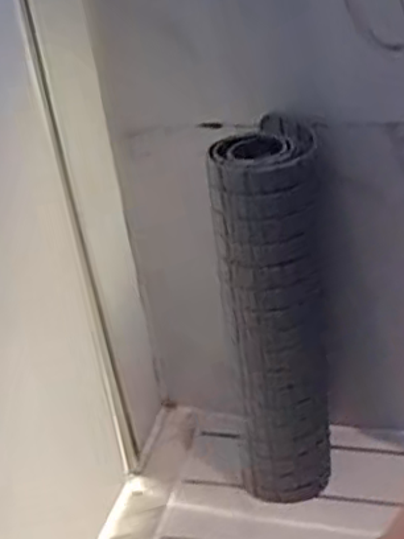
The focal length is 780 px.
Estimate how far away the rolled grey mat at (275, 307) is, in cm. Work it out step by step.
Edges: (263, 115), (290, 504)
Actual span ≈ 38.4 cm
Apparent span = sqrt((290 - 263)^2 + (504 - 115)^2) = 390 px
Depth = focal length * actual span / apparent span = 780 * 38.4 / 390 = 76.8 cm
